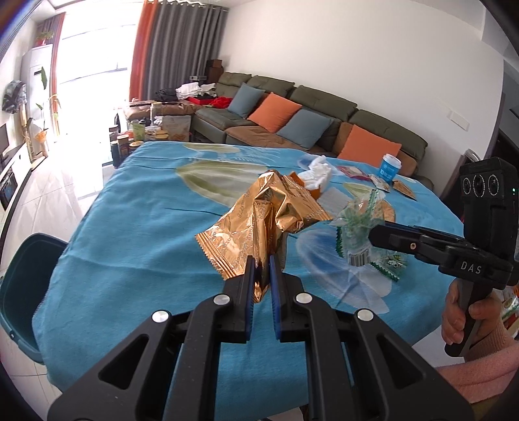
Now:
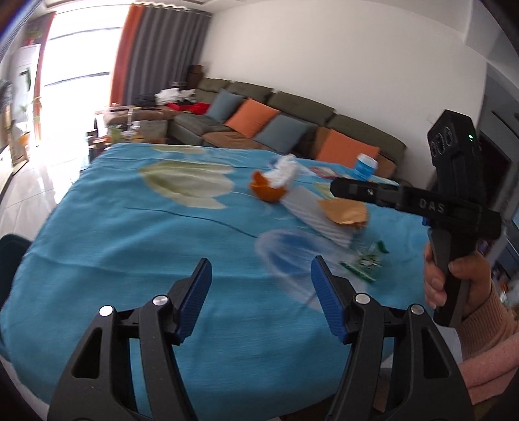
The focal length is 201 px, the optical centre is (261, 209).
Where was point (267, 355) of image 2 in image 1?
hidden
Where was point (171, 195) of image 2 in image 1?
[211, 195]
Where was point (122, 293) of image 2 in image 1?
[173, 294]
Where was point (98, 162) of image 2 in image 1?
[130, 161]
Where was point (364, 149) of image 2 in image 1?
[387, 146]
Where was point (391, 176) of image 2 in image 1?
[412, 173]
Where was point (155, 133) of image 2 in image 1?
[179, 129]
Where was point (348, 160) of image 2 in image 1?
[373, 157]
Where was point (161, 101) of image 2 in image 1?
[181, 96]
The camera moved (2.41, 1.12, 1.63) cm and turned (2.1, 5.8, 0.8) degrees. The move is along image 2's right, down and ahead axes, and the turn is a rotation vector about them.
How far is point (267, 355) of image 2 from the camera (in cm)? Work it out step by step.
In image 1: hidden, so can't triangulate
Depth by eye ≈ 11.9 cm
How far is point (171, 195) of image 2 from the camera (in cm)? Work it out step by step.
In image 1: (211, 195)
Lens distortion: too large to triangulate
Depth by eye ≈ 25.4 cm
